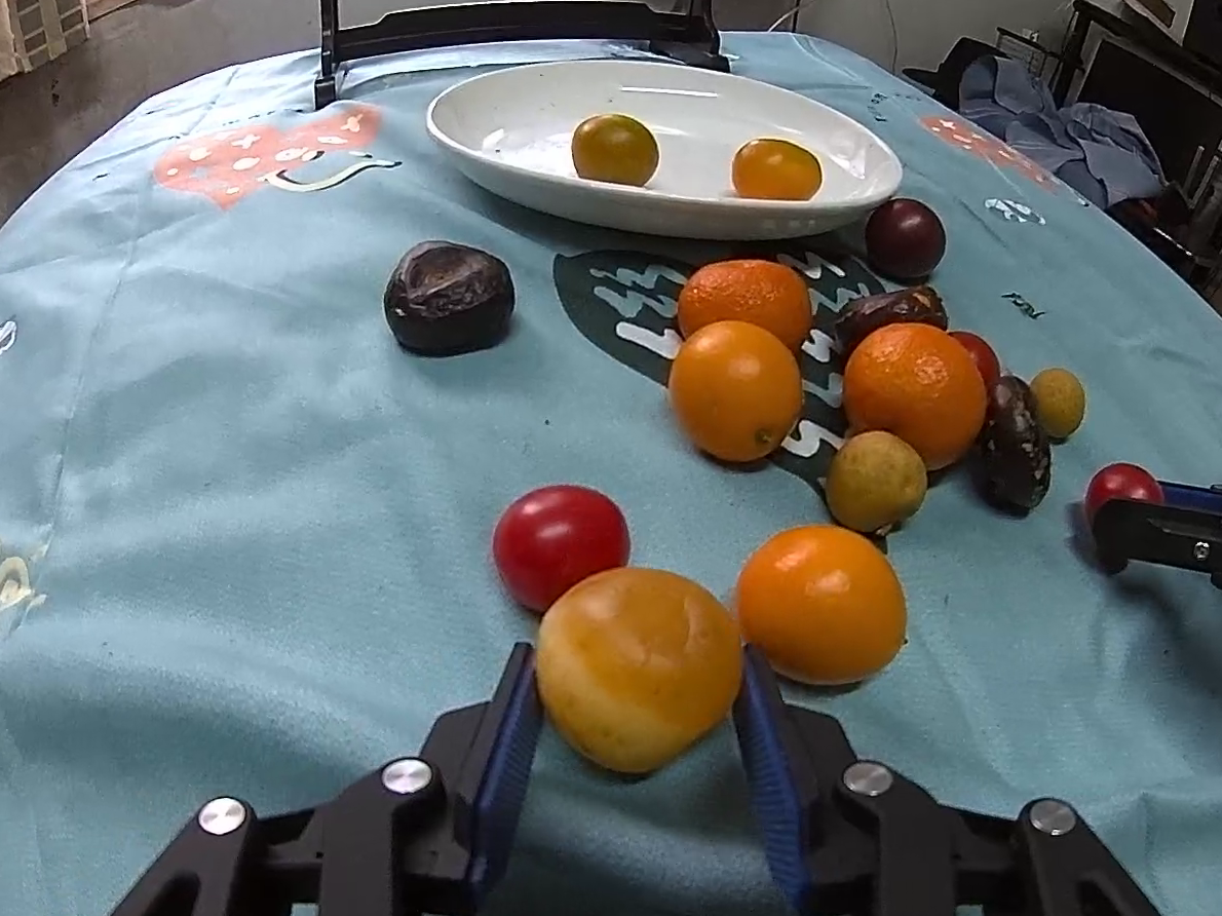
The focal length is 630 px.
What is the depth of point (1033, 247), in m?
0.314
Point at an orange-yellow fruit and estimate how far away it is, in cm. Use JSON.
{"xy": [819, 599], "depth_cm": 12.3}
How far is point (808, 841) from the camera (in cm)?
7.0
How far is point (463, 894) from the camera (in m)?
0.063
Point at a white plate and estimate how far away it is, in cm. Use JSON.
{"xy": [506, 126], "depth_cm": 32.3}
